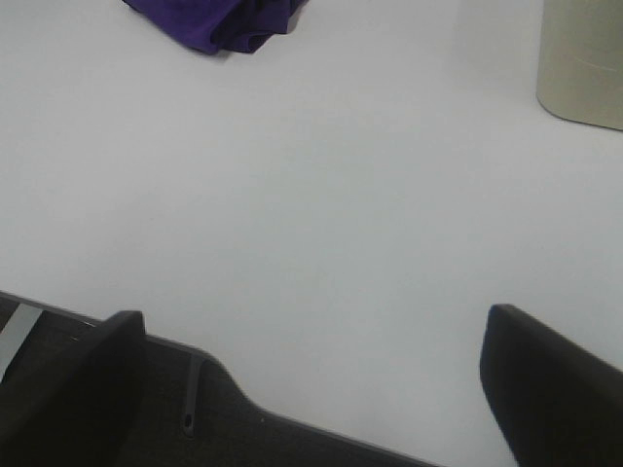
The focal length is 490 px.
Input: Relative to the gripper, how far over to the left or right is the beige bin seen at (x=582, y=58) (inches)?
Output: right 9.0 inches
Input: In the wrist-mounted camera's picture, how far above or below the tool's aim does the beige bin seen at (x=582, y=58) appear (inches)?
Output: up 1.9 inches
Input: What's the forward offset of the beige bin seen at (x=582, y=58) from the fingertips along the tool axis (inches)?
Output: roughly 12.4 inches
